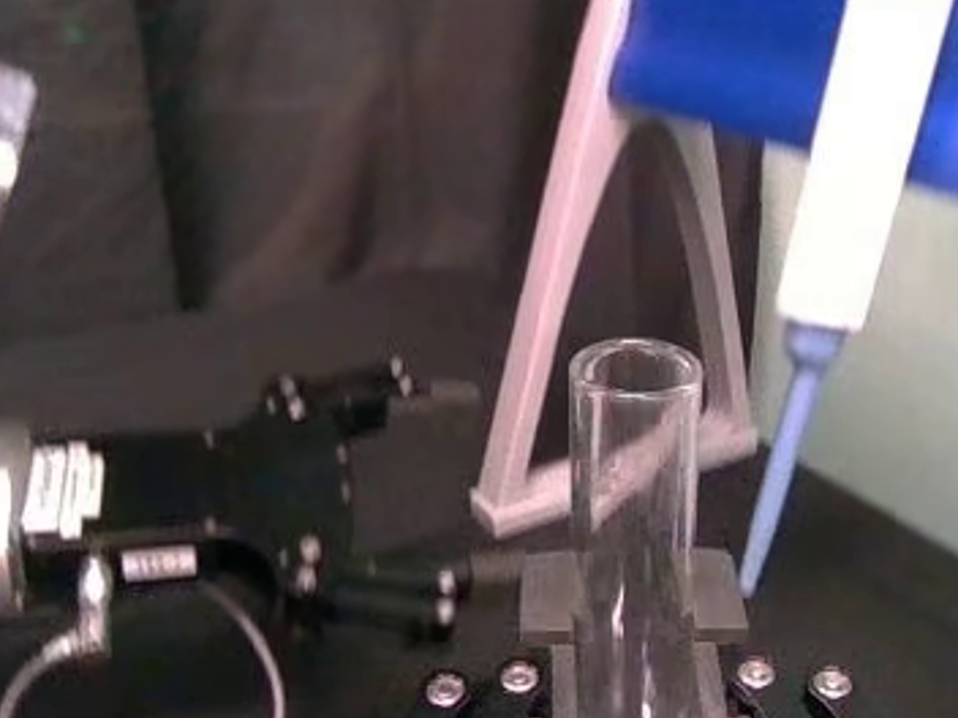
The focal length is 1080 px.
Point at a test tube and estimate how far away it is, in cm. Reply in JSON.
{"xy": [630, 501], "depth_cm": 14.0}
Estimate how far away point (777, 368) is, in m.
0.97
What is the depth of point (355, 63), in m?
0.78
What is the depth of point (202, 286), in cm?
77.2
